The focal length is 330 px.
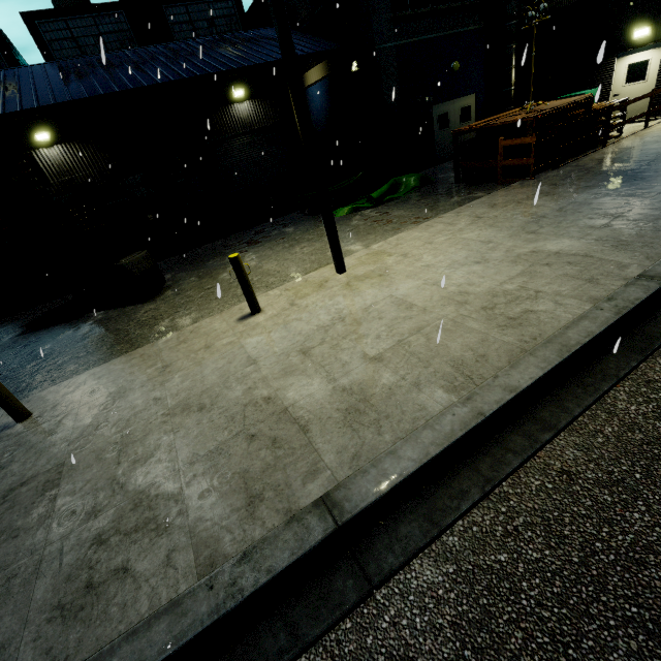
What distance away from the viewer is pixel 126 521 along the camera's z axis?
10.4 ft

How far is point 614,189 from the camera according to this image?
7477 mm

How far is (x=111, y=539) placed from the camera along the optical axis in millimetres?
3039

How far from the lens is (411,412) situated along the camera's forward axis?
344 centimetres

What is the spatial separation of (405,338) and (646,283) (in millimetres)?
3139

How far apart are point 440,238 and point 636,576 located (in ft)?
21.5

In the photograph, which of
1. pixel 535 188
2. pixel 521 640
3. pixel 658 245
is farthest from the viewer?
pixel 535 188

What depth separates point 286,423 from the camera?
12.3ft

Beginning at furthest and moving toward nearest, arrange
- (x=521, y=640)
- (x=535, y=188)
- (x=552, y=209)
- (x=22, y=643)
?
(x=535, y=188) > (x=552, y=209) > (x=22, y=643) > (x=521, y=640)

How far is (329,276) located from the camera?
721 centimetres

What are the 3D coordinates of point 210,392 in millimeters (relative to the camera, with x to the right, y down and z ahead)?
(-1680, 872, 4613)

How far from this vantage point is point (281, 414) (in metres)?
3.89

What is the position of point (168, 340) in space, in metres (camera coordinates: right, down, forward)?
(-3.15, 0.19, 6.43)

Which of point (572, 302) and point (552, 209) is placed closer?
point (572, 302)

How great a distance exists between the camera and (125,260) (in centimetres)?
881

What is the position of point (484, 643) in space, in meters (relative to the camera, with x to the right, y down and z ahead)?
(0.97, 1.97, 2.08)

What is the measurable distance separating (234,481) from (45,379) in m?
5.87

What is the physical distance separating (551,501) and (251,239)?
1235 cm

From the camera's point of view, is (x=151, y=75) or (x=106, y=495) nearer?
(x=106, y=495)

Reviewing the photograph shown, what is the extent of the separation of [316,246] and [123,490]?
310 inches

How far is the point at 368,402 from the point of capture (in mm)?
3721

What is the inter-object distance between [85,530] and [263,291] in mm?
5474

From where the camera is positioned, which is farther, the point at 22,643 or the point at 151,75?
the point at 151,75
